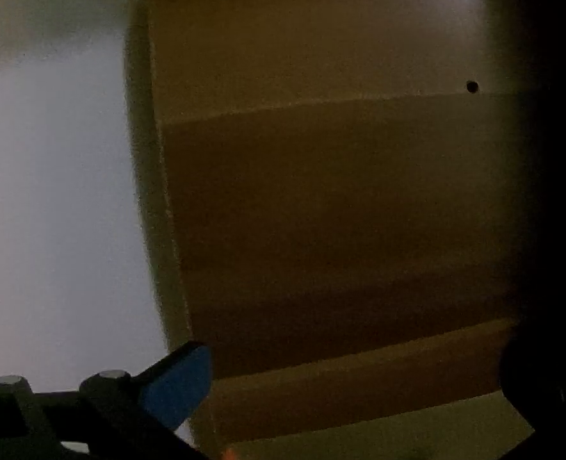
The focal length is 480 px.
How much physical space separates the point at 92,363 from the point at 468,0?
0.296 meters

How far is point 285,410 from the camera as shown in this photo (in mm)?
239

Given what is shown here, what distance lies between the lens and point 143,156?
0.762 feet

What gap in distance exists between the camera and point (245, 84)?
0.233m

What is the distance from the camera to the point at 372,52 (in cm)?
23.8

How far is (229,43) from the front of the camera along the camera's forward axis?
23.1 cm

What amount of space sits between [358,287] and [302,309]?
31 mm

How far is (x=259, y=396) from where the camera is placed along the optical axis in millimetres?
239

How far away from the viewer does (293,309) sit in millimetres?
240

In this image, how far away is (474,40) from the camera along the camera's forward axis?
0.796ft

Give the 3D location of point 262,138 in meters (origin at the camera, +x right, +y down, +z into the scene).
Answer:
(-0.011, -0.046, 0.235)

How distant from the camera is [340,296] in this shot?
0.793 ft

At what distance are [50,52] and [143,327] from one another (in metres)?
0.157

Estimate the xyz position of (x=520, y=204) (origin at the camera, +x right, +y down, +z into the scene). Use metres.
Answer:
(0.137, -0.015, 0.249)

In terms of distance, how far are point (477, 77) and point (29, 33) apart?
25.8 centimetres

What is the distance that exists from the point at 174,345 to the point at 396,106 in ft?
0.561

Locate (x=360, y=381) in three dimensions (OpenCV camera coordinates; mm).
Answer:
(40, 80, 239)

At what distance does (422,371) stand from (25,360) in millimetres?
221
